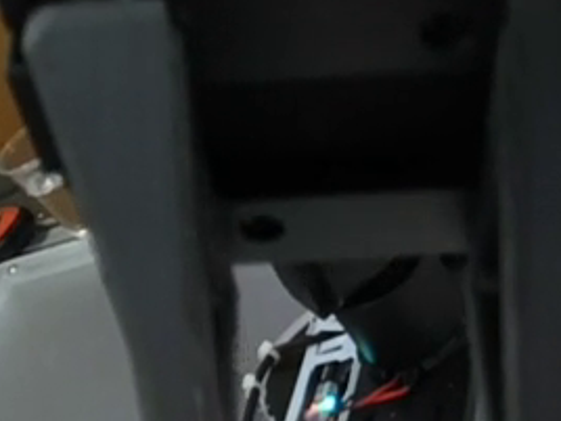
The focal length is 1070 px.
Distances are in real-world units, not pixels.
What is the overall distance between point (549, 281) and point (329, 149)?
0.053 m

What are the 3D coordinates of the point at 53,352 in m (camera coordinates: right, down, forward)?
(-0.169, 0.106, 0.786)

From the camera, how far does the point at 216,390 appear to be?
0.399 feet

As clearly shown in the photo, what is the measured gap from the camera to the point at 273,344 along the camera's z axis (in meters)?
0.639

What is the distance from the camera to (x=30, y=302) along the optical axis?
0.866 metres

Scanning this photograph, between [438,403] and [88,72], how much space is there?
0.428 meters

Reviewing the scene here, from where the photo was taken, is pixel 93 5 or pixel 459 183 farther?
pixel 459 183

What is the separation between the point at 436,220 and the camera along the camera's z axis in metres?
0.171

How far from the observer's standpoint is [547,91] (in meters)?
0.128

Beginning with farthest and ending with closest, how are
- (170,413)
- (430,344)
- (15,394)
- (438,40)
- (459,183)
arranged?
(15,394) → (430,344) → (459,183) → (438,40) → (170,413)

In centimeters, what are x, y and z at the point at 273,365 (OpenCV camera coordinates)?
(-0.4, 9.2, 63.1)

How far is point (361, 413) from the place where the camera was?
0.557 meters

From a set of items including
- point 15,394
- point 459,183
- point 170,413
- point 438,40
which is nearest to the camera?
point 170,413

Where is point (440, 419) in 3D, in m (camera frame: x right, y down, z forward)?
(0.079, 0.104, 0.523)

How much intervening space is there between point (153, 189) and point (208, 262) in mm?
11

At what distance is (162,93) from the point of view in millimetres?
130

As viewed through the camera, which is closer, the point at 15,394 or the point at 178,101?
the point at 178,101

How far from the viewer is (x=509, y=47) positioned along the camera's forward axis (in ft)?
0.426

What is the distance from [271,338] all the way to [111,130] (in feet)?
1.763

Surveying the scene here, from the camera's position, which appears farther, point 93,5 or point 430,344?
point 430,344

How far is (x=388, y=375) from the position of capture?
1.840 ft

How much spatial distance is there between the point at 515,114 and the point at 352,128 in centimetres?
3.8
